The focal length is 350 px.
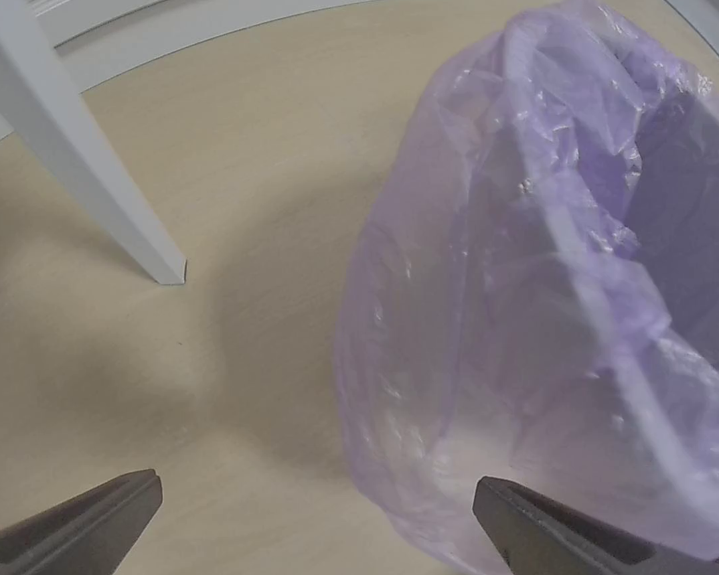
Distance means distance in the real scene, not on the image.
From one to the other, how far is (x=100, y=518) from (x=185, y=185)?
33.9 cm

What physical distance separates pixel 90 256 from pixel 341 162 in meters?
0.281

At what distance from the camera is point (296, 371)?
0.938 feet

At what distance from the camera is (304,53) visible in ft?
1.398

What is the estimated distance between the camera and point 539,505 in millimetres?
71

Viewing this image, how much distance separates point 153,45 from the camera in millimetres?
361

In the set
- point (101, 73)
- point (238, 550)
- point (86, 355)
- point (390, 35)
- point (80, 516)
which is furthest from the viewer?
point (390, 35)

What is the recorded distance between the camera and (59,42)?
26.3 cm

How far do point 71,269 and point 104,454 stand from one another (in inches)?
7.22

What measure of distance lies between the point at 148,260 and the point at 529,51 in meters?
0.262

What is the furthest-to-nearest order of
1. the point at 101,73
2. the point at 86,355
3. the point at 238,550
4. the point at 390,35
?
the point at 390,35
the point at 101,73
the point at 86,355
the point at 238,550

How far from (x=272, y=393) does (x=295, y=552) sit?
0.138m

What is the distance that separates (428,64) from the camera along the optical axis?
462 mm

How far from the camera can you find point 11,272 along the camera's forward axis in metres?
0.256

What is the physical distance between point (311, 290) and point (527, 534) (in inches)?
10.51

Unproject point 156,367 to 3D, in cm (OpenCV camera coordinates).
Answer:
(-17.4, 6.7, 26.1)

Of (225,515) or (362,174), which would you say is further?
(362,174)

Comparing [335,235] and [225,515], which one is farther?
[335,235]

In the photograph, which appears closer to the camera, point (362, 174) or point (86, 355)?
point (86, 355)

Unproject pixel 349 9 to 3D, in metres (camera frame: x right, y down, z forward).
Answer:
(-0.003, -0.453, 0.483)

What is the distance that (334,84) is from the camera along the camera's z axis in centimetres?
41.3

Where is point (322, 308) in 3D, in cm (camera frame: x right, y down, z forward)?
(-3.3, 1.9, 31.0)

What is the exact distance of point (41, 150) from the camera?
108 mm
